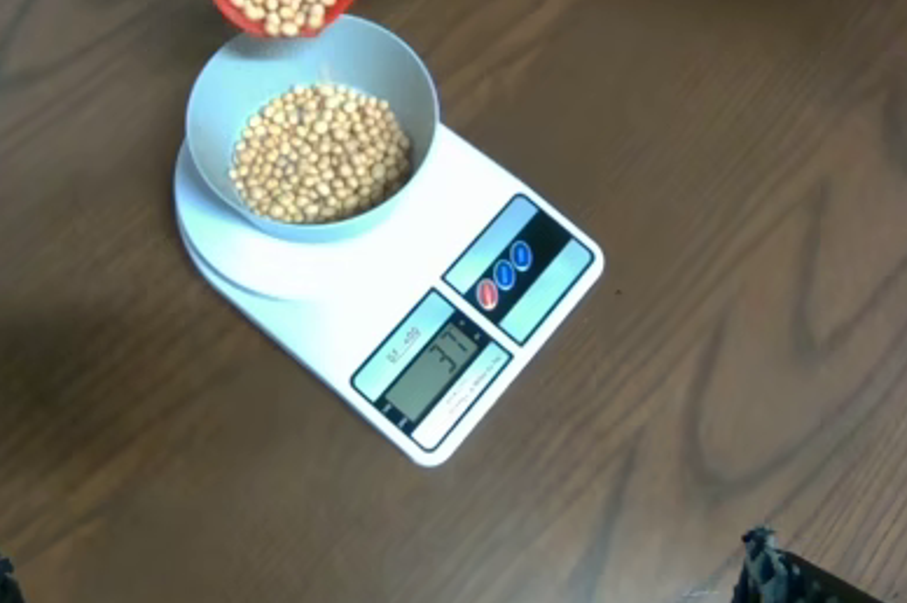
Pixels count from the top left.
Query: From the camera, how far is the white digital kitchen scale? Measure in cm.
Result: 39.6 cm
